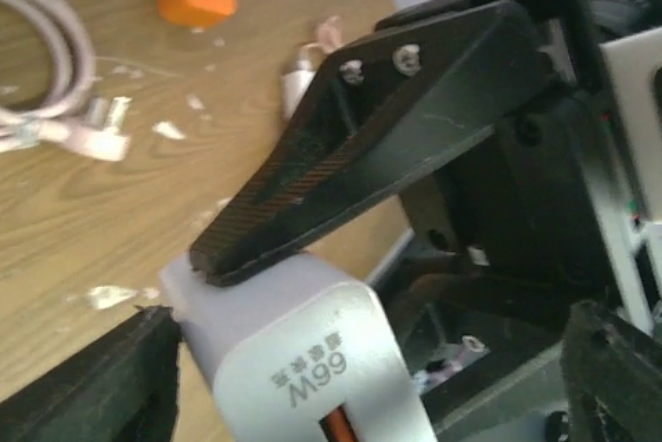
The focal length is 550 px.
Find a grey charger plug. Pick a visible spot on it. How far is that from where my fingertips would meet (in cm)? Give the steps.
Where the fingertips would meet: pixel (370, 336), depth ~ 9.5 cm
Grey charger plug: pixel (292, 347), depth ~ 8.1 cm
Ahead = object depth - fingertip depth = 8.1 - 9.5 = -1.4 cm
Right of the fingertips ~ -1.2 cm
Down from the fingertips ~ -0.4 cm
Distance = sqrt(ahead**2 + right**2 + down**2) = sqrt((-1.4)**2 + (-1.2)**2 + (-0.4)**2) = 1.9 cm
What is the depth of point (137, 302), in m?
0.33
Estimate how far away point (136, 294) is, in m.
0.34
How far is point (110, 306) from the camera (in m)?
0.32
